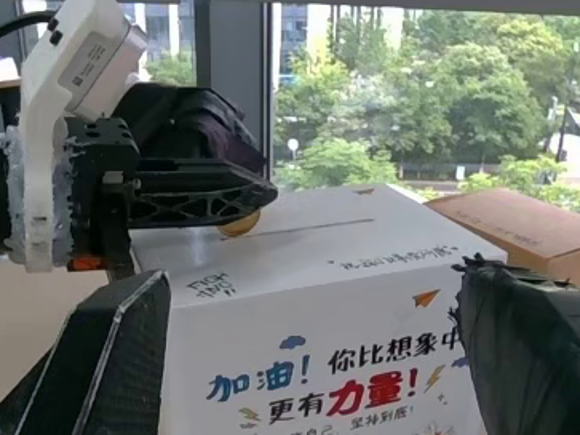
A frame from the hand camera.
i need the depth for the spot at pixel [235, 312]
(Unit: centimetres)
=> Depth: 24.1 centimetres.
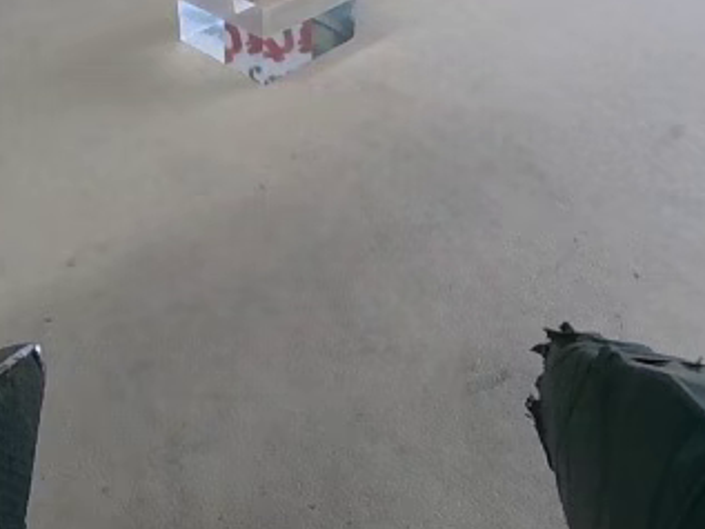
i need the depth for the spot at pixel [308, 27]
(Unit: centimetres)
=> Depth: 20.7 centimetres.
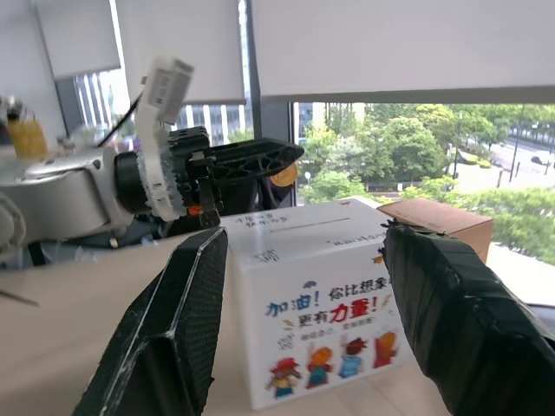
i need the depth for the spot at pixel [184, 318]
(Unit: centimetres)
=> Depth: 6.5 centimetres.
